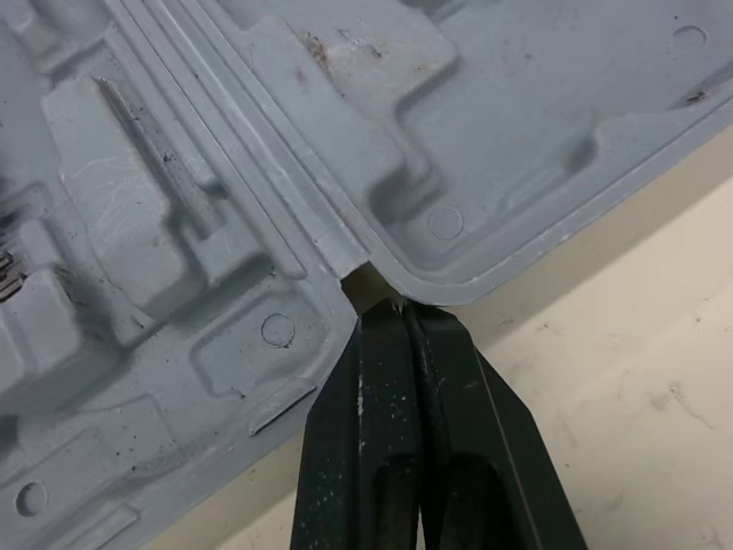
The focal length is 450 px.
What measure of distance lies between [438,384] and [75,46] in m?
0.136

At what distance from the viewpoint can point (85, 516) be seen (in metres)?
0.098

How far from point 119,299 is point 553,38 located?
125 mm

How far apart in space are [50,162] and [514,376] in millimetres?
132

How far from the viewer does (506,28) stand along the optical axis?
111mm

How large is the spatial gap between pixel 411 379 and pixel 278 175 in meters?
0.053

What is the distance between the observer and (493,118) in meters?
0.106

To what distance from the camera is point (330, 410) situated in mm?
63

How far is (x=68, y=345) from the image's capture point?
10.0cm

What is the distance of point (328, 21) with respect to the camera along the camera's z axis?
0.113 meters

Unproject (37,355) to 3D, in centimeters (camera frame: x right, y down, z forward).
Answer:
(-7.4, 1.7, 10.0)

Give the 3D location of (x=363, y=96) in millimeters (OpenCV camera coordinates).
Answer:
(-1, -43, 105)

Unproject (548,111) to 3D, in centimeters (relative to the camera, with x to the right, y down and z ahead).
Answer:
(4.3, -3.9, 10.4)

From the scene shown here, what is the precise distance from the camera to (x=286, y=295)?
10.4 cm

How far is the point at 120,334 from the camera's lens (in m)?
0.109

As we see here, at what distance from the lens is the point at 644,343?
0.334 feet

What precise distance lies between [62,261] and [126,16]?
0.211 feet

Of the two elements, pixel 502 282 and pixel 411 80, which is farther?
pixel 411 80
